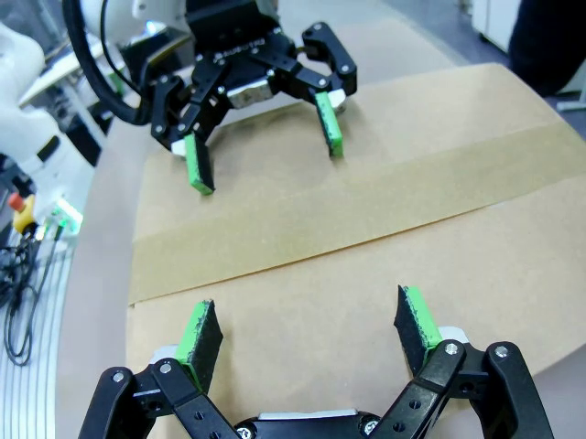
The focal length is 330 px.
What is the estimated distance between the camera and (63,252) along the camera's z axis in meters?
0.58

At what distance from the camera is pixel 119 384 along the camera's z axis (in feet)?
0.28

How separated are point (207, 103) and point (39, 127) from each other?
0.47 metres

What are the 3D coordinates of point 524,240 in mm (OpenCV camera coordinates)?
(121, 8, 146)

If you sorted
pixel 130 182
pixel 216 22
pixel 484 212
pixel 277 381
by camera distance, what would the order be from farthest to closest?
pixel 130 182, pixel 216 22, pixel 484 212, pixel 277 381

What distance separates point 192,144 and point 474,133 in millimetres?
201

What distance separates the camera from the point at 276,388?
13.4 cm

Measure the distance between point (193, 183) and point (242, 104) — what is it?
0.253 ft

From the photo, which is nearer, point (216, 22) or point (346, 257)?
point (346, 257)

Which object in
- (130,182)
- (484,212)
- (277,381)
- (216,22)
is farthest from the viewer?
(130,182)

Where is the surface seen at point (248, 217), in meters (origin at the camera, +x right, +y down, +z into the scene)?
(-0.027, -0.005, 0.197)

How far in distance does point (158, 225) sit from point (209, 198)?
0.128ft

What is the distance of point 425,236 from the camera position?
0.16 m

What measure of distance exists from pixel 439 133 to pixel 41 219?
28.97 inches

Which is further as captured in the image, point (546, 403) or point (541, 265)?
point (546, 403)

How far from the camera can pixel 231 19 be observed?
0.20 m

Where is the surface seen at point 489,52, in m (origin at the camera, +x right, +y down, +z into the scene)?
(1.283, -1.136, 1.710)

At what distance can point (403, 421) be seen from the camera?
0.07 meters

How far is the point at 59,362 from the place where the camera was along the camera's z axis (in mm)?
290

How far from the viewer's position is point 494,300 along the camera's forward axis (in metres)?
0.13

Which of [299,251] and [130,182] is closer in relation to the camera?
[299,251]

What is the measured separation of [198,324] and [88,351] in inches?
10.52

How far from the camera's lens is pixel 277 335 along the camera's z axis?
0.488ft
